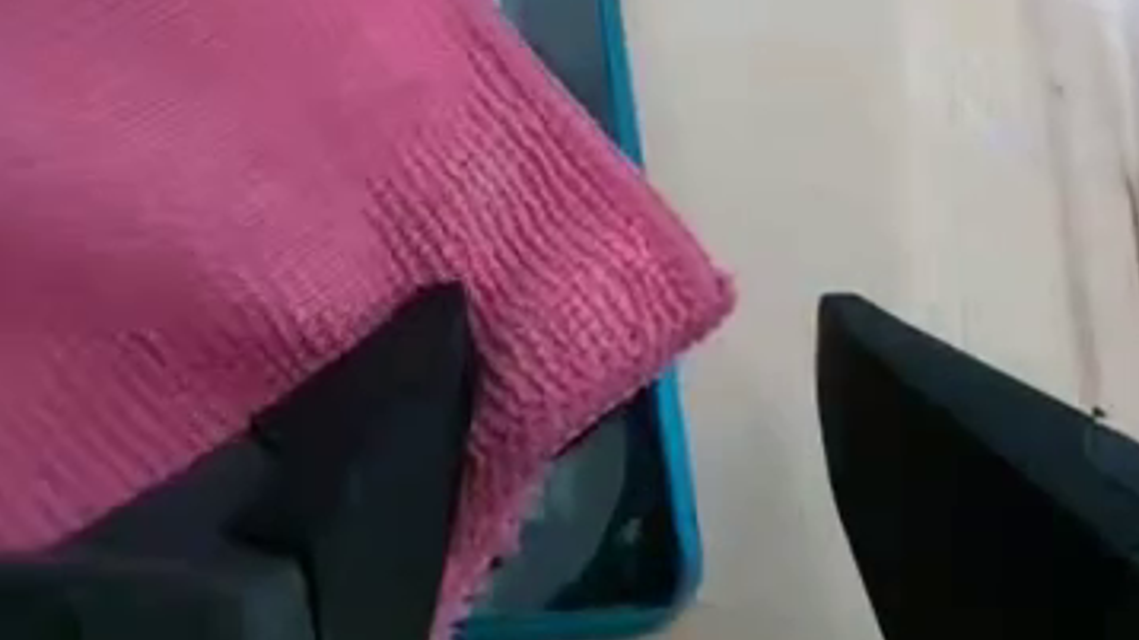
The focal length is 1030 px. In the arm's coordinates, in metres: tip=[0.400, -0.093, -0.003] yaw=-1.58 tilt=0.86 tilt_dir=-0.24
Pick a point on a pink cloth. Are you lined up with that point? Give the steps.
Pink cloth: pixel (46, 100)
Spot straight below the gripper: (646, 350)
Error right in the image ≈ -0.065 m
Error up in the image ≈ 0.023 m
Image right, in the arm's axes = (cos(yaw), sin(yaw)) = (cos(-1.58), sin(-1.58)) = (-0.009, -1.000)
Image up, in the arm's axes = (-sin(yaw), cos(yaw)) = (1.000, -0.009)
Move = error right × image right + error up × image up = -0.065 × (-0.009, -1.000) + 0.023 × (1.000, -0.009) = (0.024, 0.065) m
New position = tip + move = (0.400, -0.093) + (0.024, 0.065) = (0.424, -0.028) m
Length of the move = √(0.024² + 0.065²) = 0.069 m
Lined up (within 0.02 m)? 0.069 ≥ 0.02, so no
